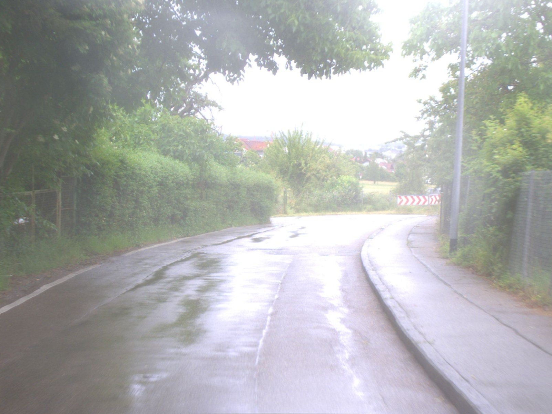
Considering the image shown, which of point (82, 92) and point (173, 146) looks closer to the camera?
point (82, 92)

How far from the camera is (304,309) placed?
14.3 meters

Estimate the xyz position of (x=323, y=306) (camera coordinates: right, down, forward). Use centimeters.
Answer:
(58, 122, 1459)

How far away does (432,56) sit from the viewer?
3101cm

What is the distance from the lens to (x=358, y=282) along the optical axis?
17.8 m

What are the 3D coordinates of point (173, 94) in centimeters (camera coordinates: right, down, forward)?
(-200, -219, 2304)

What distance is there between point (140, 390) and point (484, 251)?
11.0m

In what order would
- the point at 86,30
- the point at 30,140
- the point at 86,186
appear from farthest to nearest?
the point at 86,186 > the point at 30,140 > the point at 86,30

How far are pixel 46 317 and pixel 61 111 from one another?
5.99 meters

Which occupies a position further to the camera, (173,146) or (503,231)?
(173,146)

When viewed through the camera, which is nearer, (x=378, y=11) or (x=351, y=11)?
(x=351, y=11)

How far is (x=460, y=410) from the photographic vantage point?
7863mm

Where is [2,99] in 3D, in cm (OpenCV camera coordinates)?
(-346, -135, 1495)

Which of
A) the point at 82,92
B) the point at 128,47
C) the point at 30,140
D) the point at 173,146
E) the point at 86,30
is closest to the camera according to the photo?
the point at 86,30

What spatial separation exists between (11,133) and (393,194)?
6028 cm

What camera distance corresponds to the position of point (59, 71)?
17524 millimetres

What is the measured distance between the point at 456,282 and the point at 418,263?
384cm

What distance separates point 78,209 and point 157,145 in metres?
8.27

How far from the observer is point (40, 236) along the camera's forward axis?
19.6 m

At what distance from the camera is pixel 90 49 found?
1491 centimetres

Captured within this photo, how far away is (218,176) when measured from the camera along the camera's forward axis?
1290 inches

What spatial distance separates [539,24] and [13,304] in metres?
15.8

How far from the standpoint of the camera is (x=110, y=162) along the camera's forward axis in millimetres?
23099
